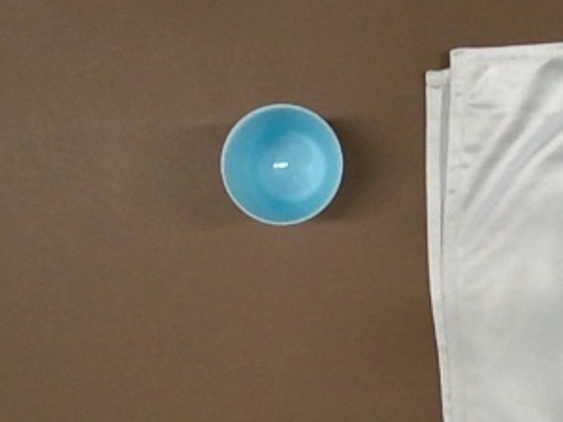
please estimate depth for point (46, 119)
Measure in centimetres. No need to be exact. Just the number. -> 56
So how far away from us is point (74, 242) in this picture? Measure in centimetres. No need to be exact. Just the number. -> 56
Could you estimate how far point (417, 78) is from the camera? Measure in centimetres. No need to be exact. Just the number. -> 54
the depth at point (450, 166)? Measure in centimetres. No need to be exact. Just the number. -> 53
